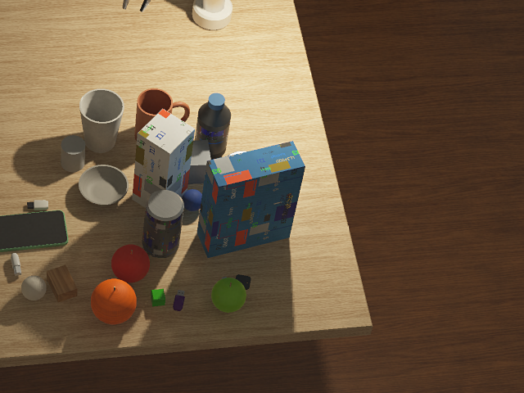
1. Report the depth value at the plug at column 178, row 300.
Options: 78 cm | 42 cm | 272 cm | 146 cm
272 cm
2. Give me the depth of the point at column 487, row 226.
Options: 277 cm | 399 cm | 192 cm
399 cm
3. Tell me the distance from the viewpoint to the can at column 162, row 223.
Options: 577 cm | 268 cm
268 cm
